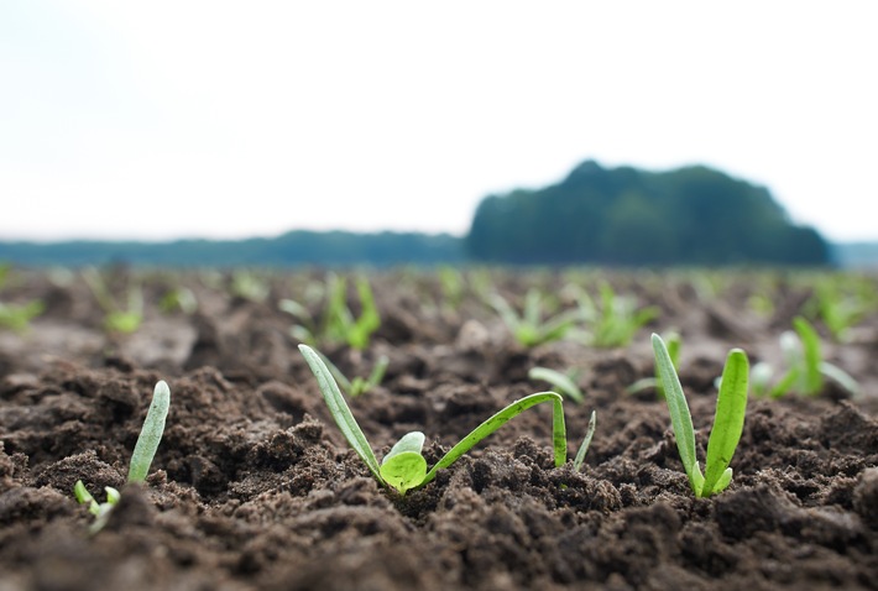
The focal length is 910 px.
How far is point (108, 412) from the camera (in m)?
0.242
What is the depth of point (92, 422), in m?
0.239
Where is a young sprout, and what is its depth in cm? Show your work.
Position in the image: (411, 444)
Endpoints: (339, 427), (586, 446)
Size in pixels = sqrt((586 - 339)**2 + (446 - 427)**2) = 248 px
Physical size ~ 5.3 cm
Distance from the camera = focal length * physical size / size in pixels = 910 * 5.3 / 248 = 19.4 cm
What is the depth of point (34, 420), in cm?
24.3
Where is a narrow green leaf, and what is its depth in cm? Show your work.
Position in the image: (678, 412)
Endpoints: (656, 334), (698, 492)
Size in pixels = sqrt((698 - 656)**2 + (492 - 334)**2) = 163 px
Physical size ~ 3.7 cm
Distance from the camera = focal length * physical size / size in pixels = 910 * 3.7 / 163 = 20.7 cm
